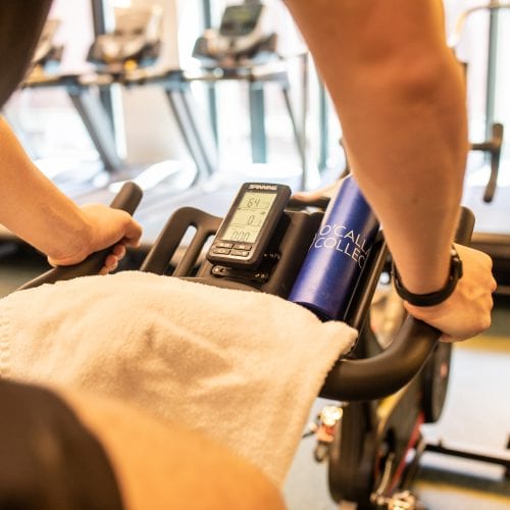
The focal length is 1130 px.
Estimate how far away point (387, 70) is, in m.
1.099
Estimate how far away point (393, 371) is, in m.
1.275
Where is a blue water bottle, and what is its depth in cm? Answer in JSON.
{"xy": [337, 254], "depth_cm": 141.1}
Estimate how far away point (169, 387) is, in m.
1.209
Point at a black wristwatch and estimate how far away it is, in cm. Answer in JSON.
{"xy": [432, 295], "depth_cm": 129.7}
